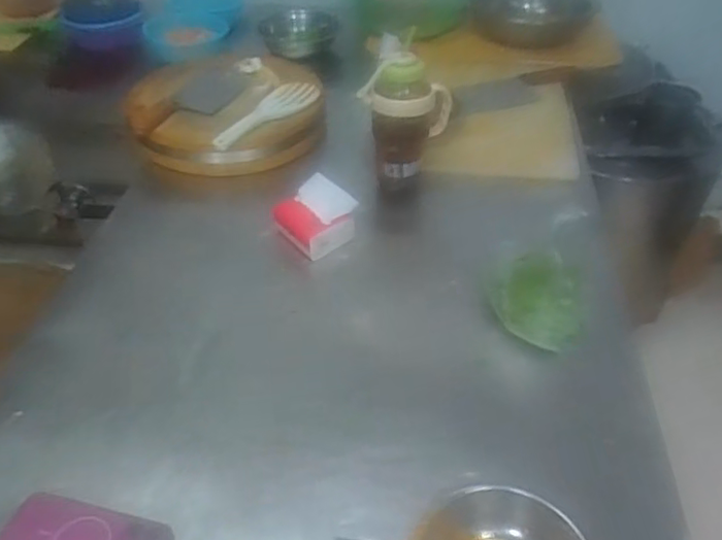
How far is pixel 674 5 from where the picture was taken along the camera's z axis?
2.034 meters

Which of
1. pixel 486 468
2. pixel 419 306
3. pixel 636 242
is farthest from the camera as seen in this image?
pixel 636 242

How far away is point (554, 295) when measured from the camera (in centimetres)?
80.0

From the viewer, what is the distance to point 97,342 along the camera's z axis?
0.835 m

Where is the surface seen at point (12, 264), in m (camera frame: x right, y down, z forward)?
(-1.079, -0.018, 1.980)

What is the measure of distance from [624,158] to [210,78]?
3.144 feet

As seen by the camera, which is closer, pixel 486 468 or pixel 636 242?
pixel 486 468

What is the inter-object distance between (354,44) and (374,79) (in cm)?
57.8

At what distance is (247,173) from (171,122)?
0.157 m

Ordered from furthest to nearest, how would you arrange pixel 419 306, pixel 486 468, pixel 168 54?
pixel 168 54, pixel 419 306, pixel 486 468

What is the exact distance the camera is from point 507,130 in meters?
1.175

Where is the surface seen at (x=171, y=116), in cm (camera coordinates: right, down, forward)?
(-33.7, -27.3, 113.7)

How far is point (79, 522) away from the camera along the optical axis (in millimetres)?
635

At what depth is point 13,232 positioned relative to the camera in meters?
2.042

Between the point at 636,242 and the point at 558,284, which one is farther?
the point at 636,242

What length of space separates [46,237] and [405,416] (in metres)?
1.563

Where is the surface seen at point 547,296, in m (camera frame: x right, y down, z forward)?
(0.233, 0.033, 0.800)

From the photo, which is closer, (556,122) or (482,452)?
(482,452)

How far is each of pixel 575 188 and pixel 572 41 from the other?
51.1cm

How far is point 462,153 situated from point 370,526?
2.325ft

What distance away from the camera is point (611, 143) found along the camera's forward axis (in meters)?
1.505

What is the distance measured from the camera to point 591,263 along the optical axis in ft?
2.754

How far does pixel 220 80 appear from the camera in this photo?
1240mm
